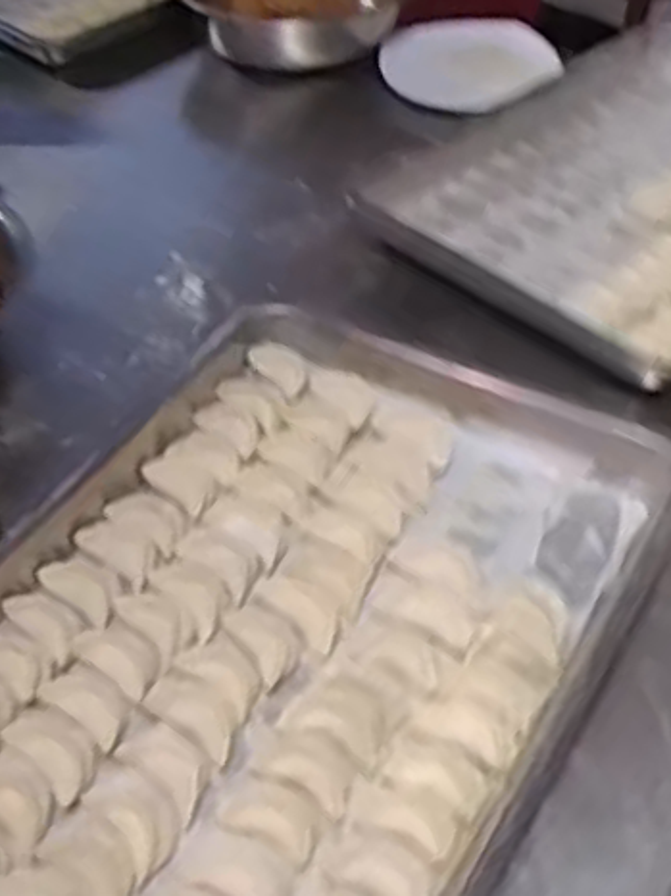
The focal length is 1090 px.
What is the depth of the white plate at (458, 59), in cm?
117.5
